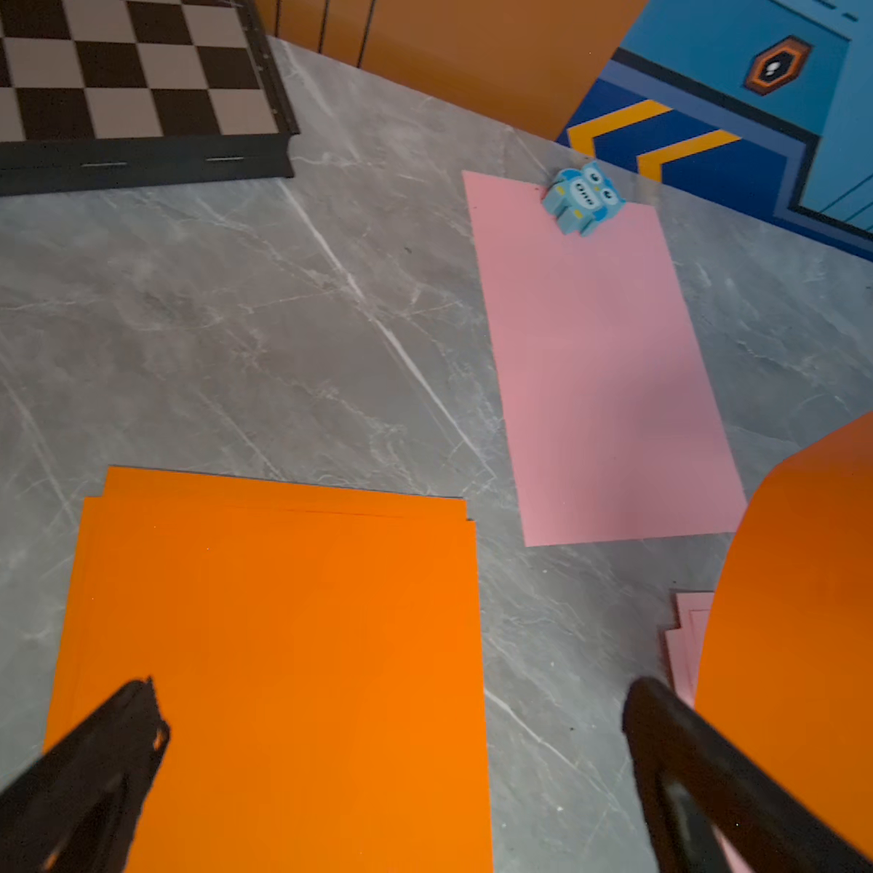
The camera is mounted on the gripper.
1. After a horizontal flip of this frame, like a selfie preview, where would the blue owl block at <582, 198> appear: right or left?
Left.
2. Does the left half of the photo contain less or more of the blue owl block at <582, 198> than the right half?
Less.
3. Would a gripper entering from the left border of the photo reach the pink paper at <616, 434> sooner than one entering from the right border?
No.
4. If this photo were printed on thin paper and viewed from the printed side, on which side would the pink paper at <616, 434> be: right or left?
Right.
